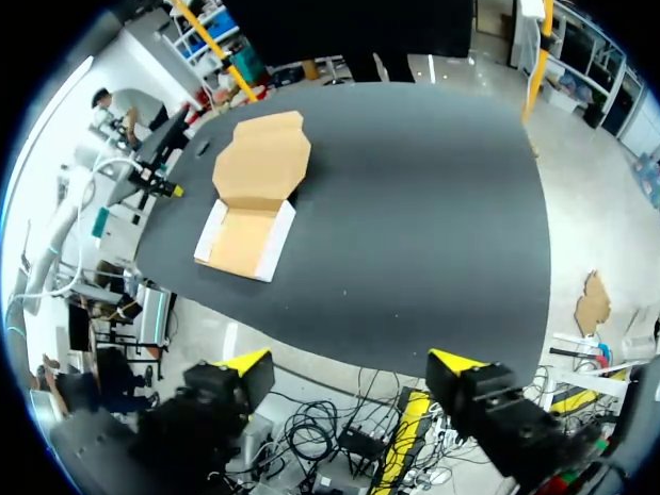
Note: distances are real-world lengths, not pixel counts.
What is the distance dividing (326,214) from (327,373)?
34.44 inches

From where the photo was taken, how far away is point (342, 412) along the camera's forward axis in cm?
81.5

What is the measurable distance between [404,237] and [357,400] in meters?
0.85

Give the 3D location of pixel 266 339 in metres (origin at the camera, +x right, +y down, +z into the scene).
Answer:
(-0.374, 0.514, 1.164)

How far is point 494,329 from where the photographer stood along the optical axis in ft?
0.81

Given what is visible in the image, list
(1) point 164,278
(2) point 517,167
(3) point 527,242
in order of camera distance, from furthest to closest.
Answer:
(1) point 164,278 > (2) point 517,167 > (3) point 527,242

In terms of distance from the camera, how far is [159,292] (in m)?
1.36

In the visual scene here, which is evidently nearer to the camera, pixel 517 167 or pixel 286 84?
pixel 517 167

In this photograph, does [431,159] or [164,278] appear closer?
[431,159]

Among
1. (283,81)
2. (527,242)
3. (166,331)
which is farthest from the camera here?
(283,81)

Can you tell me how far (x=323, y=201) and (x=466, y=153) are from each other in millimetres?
305

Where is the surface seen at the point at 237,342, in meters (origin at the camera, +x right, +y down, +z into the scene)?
(-0.591, 0.576, 1.221)

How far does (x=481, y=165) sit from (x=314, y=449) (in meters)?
1.28

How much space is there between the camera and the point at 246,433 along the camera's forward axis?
70.6 centimetres

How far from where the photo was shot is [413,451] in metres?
0.69

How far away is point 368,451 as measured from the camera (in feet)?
2.27

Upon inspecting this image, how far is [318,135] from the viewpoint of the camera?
49.1cm

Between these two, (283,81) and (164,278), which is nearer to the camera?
(164,278)

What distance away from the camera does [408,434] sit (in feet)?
2.35

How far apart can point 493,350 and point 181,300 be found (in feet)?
6.41

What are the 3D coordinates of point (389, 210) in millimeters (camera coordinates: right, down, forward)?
(100, -64, 365)

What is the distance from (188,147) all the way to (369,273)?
936mm

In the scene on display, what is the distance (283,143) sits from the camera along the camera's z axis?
389 mm
